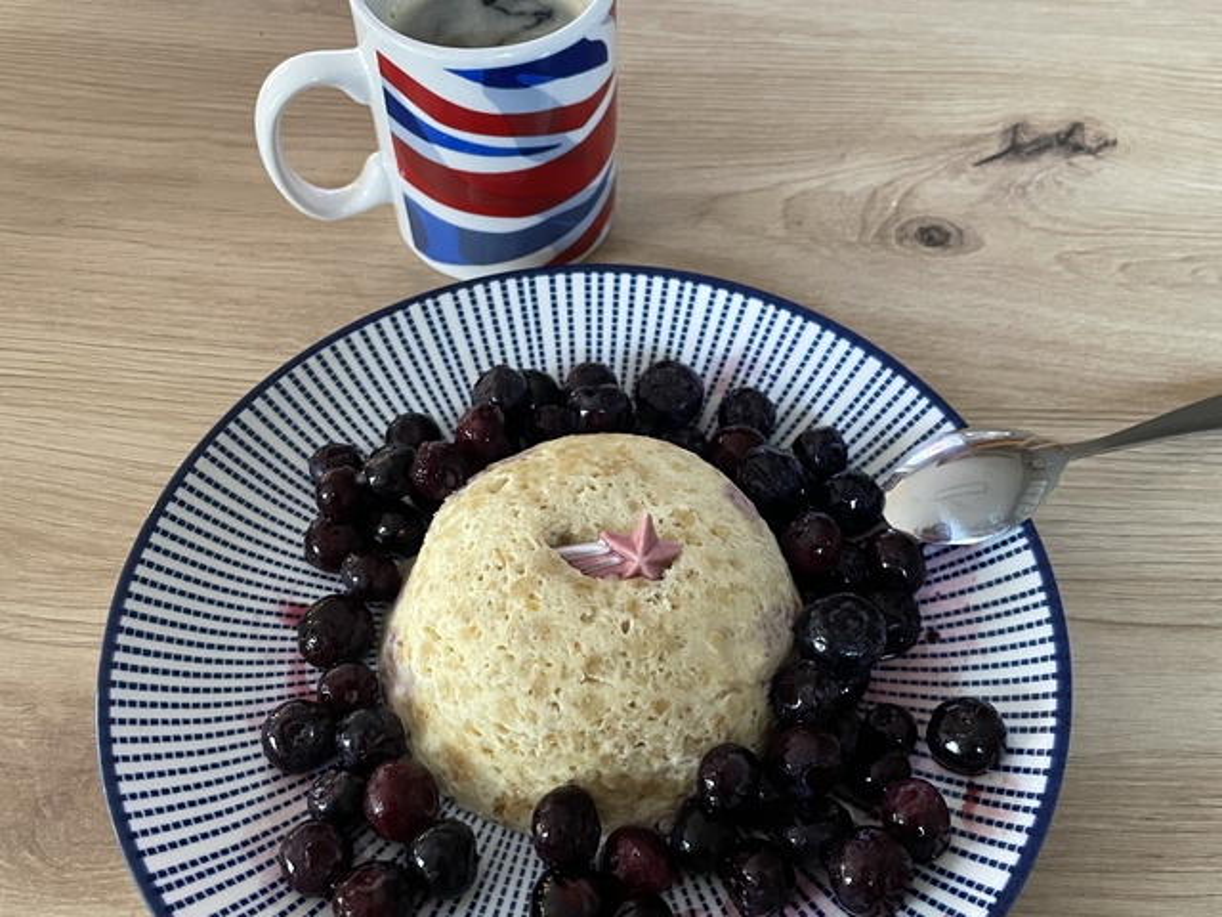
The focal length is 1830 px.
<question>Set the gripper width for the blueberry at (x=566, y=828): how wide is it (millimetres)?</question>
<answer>My estimate is 15 mm.</answer>
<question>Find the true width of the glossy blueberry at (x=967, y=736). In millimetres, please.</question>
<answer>About 18 mm, judging by the image.</answer>
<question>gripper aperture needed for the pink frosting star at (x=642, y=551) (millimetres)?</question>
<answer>Around 19 mm, I'd say.</answer>
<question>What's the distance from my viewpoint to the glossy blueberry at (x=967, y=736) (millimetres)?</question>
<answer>Close to 409 mm.</answer>
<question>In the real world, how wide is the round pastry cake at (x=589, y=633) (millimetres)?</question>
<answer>95 mm or so.</answer>
